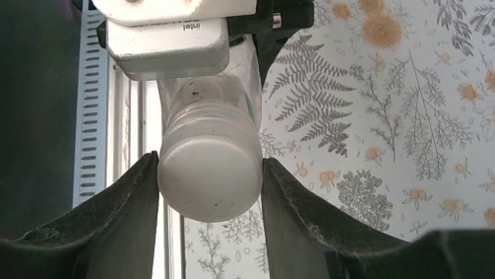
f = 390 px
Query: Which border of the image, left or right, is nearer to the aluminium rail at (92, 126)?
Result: left
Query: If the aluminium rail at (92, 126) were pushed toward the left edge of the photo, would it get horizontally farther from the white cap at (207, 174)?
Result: yes
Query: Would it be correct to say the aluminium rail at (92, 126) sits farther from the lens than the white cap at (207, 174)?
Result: yes
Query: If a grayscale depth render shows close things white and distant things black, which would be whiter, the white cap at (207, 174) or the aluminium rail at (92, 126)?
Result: the white cap
